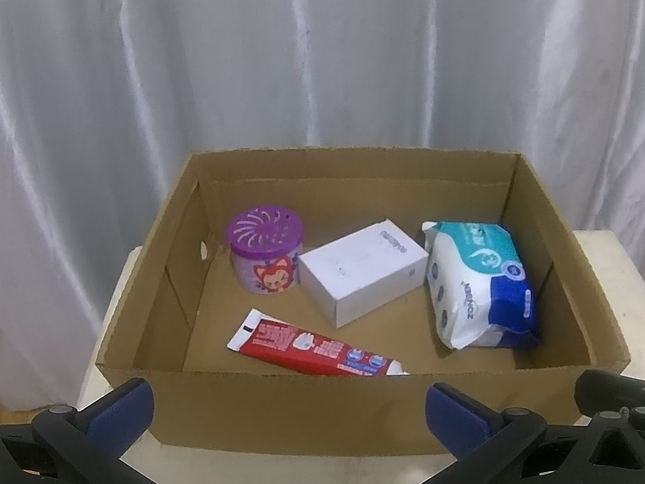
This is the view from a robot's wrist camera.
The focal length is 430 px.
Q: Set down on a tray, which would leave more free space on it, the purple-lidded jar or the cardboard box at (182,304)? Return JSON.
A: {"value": "the purple-lidded jar"}
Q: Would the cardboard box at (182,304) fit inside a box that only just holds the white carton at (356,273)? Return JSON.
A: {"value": "no"}
